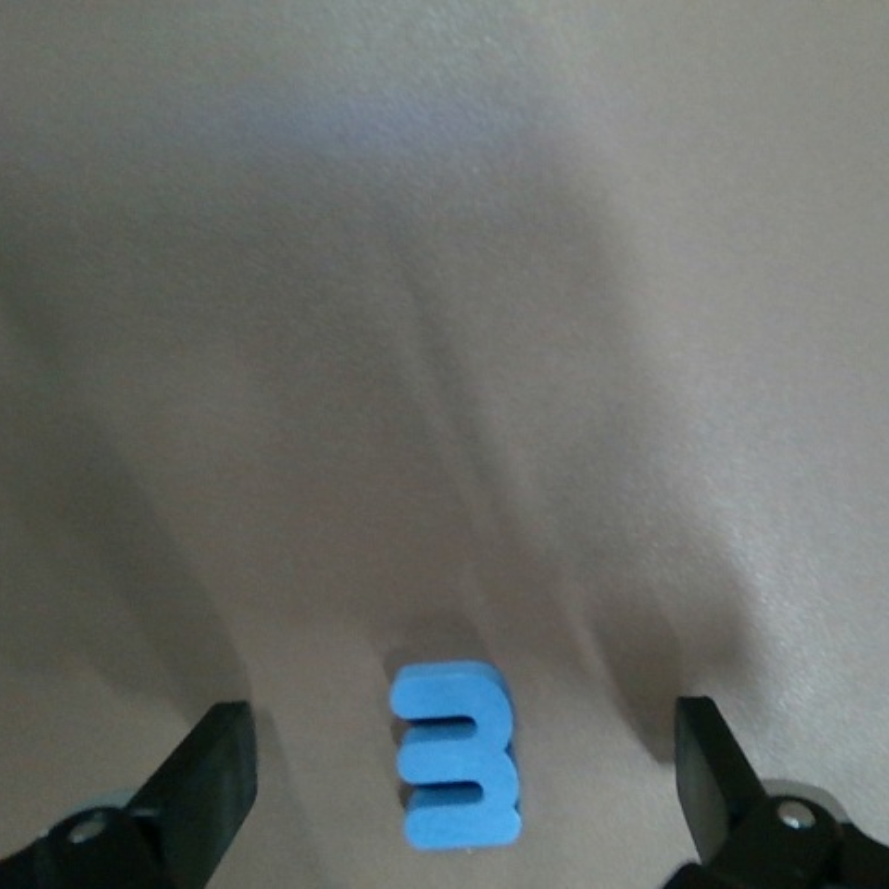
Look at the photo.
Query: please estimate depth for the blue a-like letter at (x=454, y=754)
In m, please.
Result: 0.141 m
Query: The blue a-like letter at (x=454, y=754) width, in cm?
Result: 2.2 cm
